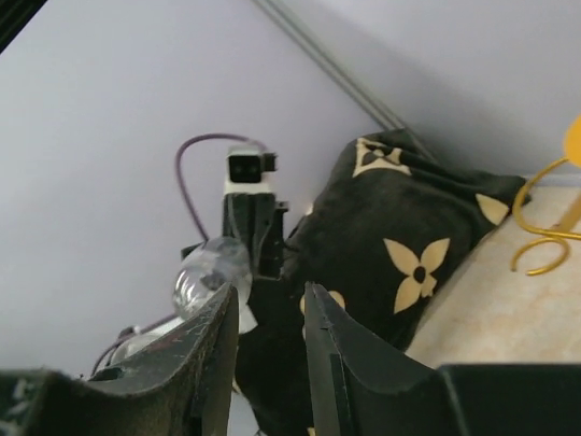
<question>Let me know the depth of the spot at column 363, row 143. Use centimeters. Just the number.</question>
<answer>89.4</answer>
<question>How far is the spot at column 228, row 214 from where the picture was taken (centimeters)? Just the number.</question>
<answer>48.8</answer>
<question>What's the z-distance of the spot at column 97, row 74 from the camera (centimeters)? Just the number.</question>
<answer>84.4</answer>
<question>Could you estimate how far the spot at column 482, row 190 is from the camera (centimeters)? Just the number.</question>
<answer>81.0</answer>
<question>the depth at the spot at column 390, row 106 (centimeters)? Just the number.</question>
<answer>97.3</answer>
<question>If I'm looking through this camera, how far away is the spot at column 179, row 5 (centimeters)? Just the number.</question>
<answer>87.1</answer>
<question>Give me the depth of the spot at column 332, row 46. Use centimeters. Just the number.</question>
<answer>91.9</answer>
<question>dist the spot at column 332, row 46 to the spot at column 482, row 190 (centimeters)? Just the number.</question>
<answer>43.2</answer>
